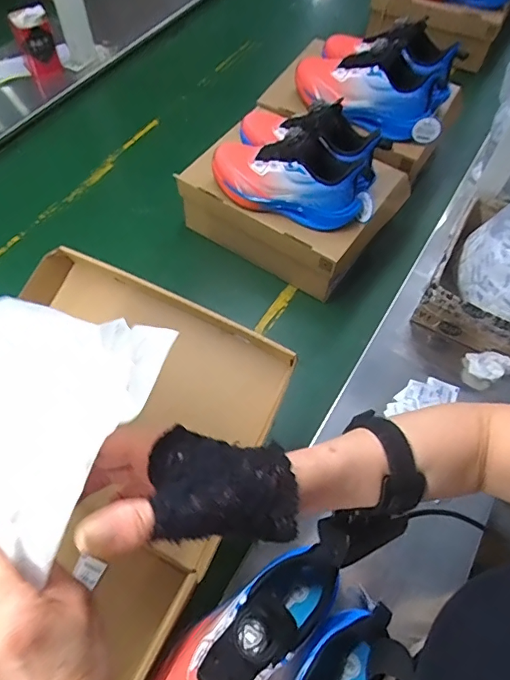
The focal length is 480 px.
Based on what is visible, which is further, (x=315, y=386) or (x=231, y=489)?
(x=315, y=386)

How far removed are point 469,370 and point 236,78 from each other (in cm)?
83.2

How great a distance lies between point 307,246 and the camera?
2.358 feet

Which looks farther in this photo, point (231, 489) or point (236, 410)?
point (236, 410)

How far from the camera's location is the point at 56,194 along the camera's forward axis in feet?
3.418

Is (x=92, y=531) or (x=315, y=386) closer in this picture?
(x=92, y=531)

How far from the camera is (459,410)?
14.23 inches

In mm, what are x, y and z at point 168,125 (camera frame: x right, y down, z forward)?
(-184, -459, 1029)

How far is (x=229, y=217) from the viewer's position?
0.774m

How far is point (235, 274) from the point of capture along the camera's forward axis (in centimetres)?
84.4

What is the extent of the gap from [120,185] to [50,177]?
0.194 metres

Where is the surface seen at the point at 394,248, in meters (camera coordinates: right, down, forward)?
(0.247, -0.161, 0.848)

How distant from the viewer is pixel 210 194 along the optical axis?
764mm

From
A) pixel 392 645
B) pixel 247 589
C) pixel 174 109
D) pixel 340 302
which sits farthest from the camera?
pixel 174 109

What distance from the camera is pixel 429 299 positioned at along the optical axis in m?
0.701

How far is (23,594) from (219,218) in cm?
63.5

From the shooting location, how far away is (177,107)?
3.451ft

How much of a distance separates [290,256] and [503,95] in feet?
1.299

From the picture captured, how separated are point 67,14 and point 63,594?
1150 mm

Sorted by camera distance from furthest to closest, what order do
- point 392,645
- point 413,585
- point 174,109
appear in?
1. point 174,109
2. point 413,585
3. point 392,645

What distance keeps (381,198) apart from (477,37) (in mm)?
586

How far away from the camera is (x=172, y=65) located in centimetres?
137.1

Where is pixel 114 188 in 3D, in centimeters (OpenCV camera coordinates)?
(-27.5, -29.5, 94.0)
